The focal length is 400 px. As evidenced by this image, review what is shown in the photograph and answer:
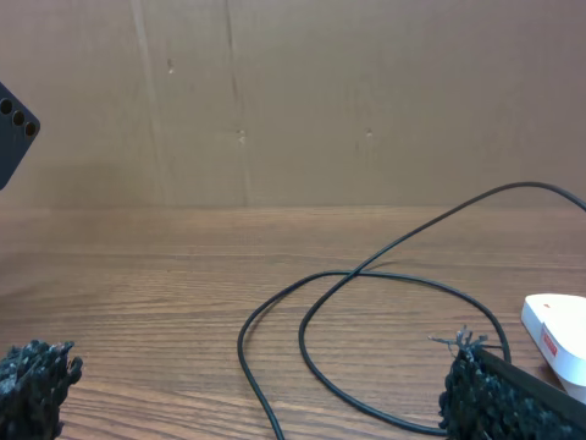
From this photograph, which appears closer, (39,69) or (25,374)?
(25,374)

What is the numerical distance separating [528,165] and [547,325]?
0.35 meters

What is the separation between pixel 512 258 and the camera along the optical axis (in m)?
0.48

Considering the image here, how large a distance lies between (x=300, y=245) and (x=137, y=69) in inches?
14.57

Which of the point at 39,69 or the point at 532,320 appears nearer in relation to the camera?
the point at 532,320

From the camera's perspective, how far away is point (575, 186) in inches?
23.04

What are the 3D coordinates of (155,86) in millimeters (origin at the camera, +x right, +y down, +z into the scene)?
(-214, -208, 599)

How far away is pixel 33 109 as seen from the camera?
63.8 cm

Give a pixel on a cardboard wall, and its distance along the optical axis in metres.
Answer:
[278, 99], 0.586 metres

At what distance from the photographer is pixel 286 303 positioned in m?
0.42

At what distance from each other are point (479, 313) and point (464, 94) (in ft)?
1.02

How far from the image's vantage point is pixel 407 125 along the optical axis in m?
0.58

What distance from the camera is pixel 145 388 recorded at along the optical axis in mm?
323

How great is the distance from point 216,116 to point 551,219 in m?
0.49

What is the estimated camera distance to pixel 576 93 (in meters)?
0.54

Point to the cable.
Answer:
(354,273)

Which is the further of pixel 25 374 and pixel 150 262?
pixel 150 262

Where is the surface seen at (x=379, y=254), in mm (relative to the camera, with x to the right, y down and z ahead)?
(103, 42, 493)

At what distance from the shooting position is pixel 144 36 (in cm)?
57.0
